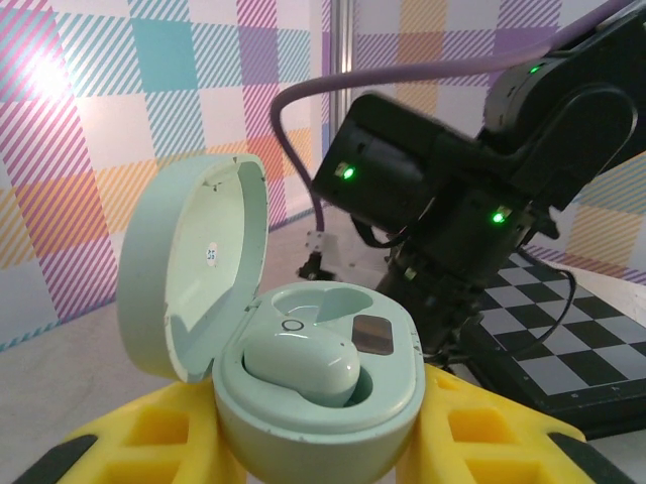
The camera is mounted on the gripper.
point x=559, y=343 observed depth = 378 millimeters.
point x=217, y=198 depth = 87 millimeters.
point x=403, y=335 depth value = 84 millimeters.
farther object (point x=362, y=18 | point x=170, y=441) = Point x=362, y=18.
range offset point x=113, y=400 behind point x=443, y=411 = 304 millimeters.
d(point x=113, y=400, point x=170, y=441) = 363 millimeters.
